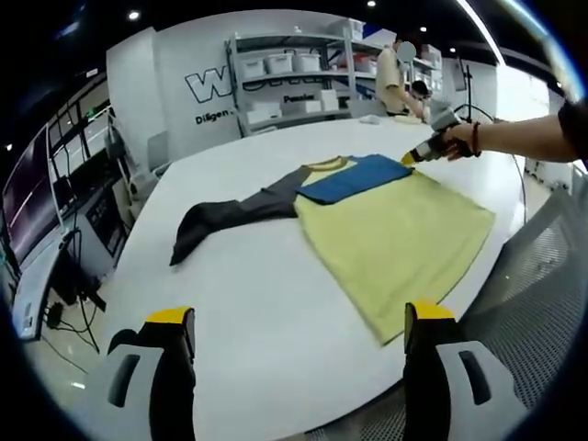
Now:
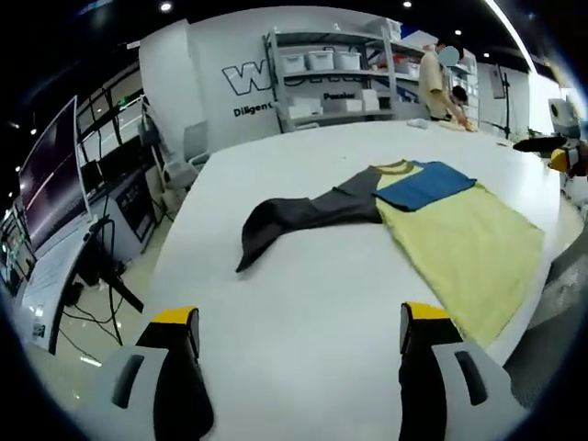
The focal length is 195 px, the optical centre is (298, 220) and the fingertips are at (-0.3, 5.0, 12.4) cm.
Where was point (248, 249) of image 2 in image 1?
[179, 246]
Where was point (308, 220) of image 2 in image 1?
[231, 220]
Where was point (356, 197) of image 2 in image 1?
[279, 196]
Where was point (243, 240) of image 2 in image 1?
[176, 239]
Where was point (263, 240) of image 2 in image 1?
[191, 239]
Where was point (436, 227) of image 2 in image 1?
[354, 217]
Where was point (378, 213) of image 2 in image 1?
[294, 209]
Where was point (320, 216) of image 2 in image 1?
[241, 215]
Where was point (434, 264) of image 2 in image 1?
[340, 252]
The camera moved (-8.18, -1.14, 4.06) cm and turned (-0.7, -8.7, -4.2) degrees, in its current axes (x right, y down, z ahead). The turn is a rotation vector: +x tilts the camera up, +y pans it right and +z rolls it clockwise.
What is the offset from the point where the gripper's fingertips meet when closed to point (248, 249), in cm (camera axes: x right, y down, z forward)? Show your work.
In image 1: (179, 246)
Lens distortion: too large to triangulate
Depth by eye ≈ 25.0 cm
Right of the camera ≈ -6.6 cm
Down from the camera ≈ 3.8 cm
From the fingertips = (right, down, depth) − fingertips = (-6.6, 3.8, 25.0) − (-0.3, 5.0, 12.4) = (-6.3, -1.2, 12.6) cm
Between the fingers? no
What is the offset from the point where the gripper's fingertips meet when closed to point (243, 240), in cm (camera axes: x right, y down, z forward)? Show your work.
In image 1: (176, 239)
Lens distortion: too large to triangulate
Depth by eye ≈ 26.3 cm
Right of the camera ≈ -7.6 cm
Down from the camera ≈ 2.7 cm
From the fingertips = (right, down, depth) − fingertips = (-7.6, 2.7, 26.3) − (-0.3, 5.0, 12.4) = (-7.3, -2.3, 13.9) cm
Between the fingers? no
